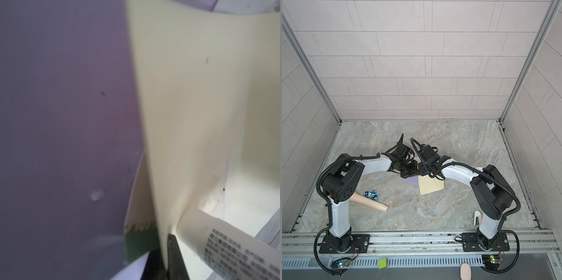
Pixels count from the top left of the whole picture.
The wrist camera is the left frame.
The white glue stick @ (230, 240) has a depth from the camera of 8.0 centimetres.
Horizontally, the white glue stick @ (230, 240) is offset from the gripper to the right.
